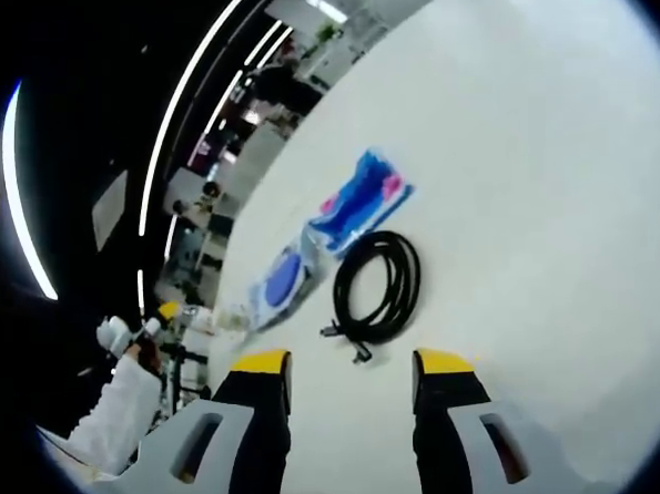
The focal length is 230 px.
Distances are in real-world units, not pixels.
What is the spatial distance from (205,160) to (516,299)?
408.5cm

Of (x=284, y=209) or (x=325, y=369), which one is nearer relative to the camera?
(x=325, y=369)

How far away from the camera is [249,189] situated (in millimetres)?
1214

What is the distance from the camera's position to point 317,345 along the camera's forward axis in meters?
0.260

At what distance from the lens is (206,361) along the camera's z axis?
0.816 metres

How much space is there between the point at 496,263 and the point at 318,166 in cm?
42.0

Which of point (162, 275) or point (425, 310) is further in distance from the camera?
point (162, 275)

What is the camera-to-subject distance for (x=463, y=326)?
0.452ft

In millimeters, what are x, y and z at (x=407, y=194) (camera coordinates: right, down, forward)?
(82, -56, 235)

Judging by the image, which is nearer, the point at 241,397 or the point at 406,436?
the point at 241,397

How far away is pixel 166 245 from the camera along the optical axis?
4.247 metres

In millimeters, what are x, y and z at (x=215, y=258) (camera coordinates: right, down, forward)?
(-2246, 227, 4238)

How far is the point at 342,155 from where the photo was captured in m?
0.413

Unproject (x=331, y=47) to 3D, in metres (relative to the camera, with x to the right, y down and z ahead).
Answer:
(-0.042, -2.783, 2.394)

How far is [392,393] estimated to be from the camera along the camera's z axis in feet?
0.519

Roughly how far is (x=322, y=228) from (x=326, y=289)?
0.257ft

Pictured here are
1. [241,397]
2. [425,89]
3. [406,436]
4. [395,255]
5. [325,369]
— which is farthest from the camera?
[425,89]

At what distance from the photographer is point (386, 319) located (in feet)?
0.601

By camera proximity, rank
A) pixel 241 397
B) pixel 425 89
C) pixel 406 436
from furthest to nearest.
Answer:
pixel 425 89
pixel 406 436
pixel 241 397

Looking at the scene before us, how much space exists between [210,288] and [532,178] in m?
5.198

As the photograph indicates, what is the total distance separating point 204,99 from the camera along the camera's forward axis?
4049 millimetres

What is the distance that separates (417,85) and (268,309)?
1.499 feet

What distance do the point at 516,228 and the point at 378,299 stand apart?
136 mm
